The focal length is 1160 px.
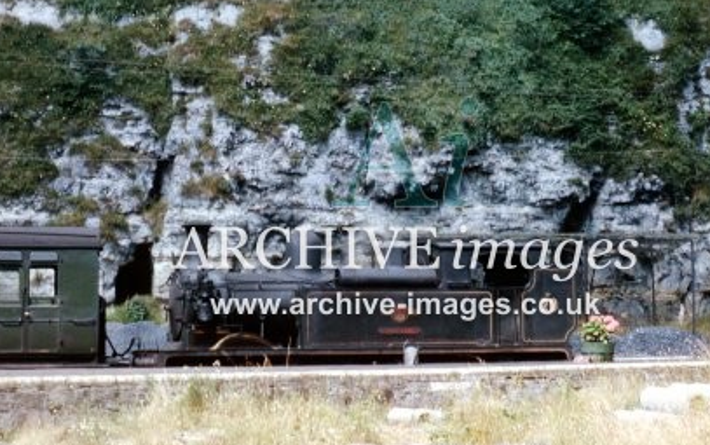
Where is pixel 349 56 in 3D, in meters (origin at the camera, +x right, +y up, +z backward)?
(-0.16, 5.23, -36.60)

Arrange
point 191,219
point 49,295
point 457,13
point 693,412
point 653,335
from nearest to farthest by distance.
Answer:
1. point 693,412
2. point 49,295
3. point 653,335
4. point 191,219
5. point 457,13

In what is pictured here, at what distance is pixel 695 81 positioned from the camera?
37.7 m

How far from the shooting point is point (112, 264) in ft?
107

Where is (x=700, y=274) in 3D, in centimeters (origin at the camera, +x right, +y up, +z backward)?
(1022, -155, -3393)

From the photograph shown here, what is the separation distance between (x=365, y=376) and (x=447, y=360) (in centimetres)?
379

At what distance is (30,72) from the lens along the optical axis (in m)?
35.3

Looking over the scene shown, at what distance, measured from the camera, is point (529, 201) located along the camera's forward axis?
3447cm

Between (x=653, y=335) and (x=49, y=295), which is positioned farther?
(x=653, y=335)

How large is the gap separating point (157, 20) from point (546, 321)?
2137 centimetres

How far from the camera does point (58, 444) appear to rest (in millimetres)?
13544

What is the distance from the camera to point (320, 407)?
14.9m

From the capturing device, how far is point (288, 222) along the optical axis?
3351cm

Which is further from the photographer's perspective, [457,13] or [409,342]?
[457,13]

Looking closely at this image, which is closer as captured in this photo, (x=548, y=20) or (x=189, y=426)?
(x=189, y=426)

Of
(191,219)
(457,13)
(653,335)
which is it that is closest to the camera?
(653,335)

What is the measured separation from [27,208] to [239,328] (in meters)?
15.5

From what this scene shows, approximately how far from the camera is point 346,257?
31887 mm

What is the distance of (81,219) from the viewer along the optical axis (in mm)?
32846

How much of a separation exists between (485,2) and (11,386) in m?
27.5

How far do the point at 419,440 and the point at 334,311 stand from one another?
6.38m

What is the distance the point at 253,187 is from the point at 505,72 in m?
9.17

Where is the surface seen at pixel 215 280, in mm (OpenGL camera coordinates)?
(-2346, -969, -19636)
